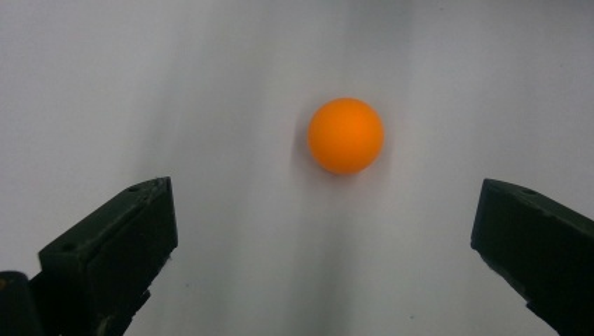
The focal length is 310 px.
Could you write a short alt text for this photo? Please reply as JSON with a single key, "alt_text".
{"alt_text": "An orange ball on a pale surface, with dark gripper fingers at the left and right edges."}
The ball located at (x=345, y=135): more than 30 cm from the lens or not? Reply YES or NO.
NO
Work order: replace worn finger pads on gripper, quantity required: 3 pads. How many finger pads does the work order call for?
3 pads
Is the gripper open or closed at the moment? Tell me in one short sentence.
The gripper is open.
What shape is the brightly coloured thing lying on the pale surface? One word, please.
Round
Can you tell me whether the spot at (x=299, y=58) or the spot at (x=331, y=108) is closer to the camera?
the spot at (x=331, y=108)
